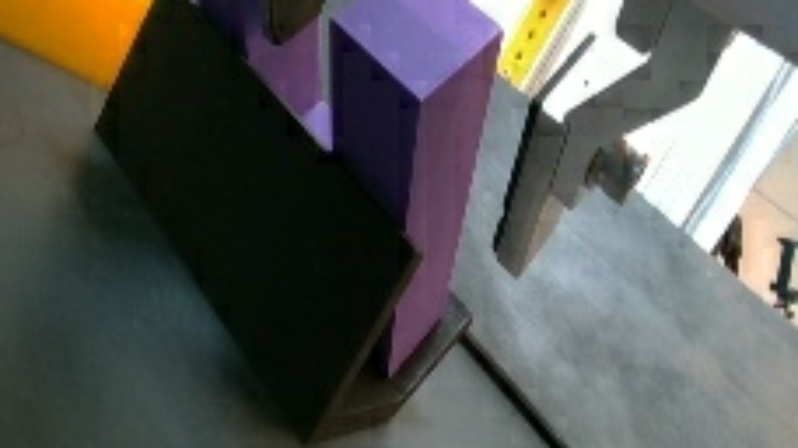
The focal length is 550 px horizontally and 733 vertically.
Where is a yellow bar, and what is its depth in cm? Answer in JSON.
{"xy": [544, 22], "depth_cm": 54.6}
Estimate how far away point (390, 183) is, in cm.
13.8
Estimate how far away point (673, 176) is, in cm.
50.7
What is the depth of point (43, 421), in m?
0.091
